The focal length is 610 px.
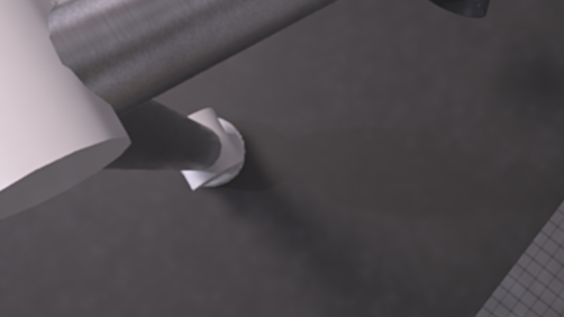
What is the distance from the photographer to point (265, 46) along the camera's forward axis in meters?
1.127

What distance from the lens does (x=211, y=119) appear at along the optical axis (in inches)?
38.51

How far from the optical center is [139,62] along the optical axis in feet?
1.084

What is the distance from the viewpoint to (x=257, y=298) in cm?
111.1

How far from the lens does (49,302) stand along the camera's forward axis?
1.116 meters

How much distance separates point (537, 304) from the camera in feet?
6.137
